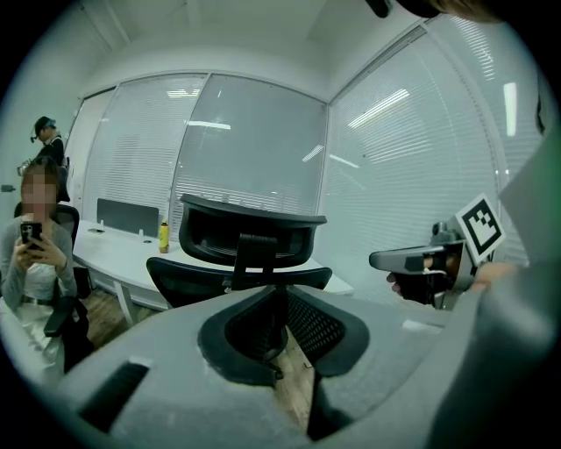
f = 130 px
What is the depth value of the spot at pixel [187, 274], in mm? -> 239
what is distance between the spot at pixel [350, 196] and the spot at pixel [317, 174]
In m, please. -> 0.465
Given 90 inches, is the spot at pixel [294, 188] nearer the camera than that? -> yep
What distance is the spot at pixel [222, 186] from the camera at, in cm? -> 97.4
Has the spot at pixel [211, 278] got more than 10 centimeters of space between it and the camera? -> yep
